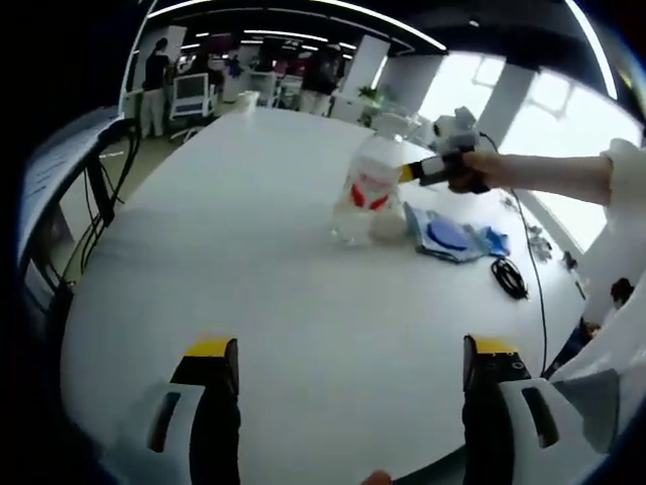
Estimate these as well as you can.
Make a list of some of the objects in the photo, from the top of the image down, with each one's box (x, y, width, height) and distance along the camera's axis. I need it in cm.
white office chair: [247, 72, 31, 36], 196.3 cm
white office chair: [277, 75, 25, 34], 232.1 cm
green potted plant: [358, 86, 21, 15], 284.3 cm
clear plastic bottle: [332, 134, 74, 112], 25.0 cm
blue wipes package: [404, 203, 106, 61], 36.8 cm
coiled black cable: [491, 258, 37, 42], 39.0 cm

